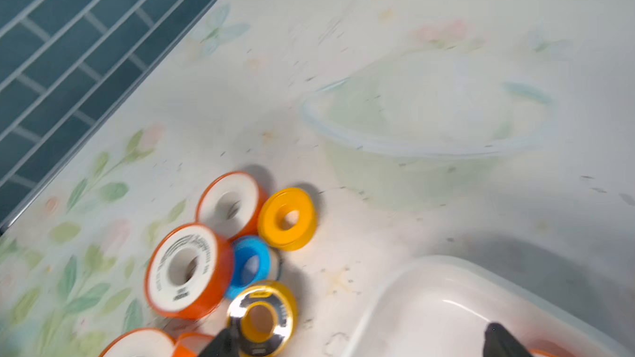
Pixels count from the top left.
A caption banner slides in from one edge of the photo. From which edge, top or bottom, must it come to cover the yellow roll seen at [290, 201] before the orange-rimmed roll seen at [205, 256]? top
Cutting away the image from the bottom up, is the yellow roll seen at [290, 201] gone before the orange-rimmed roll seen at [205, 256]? no
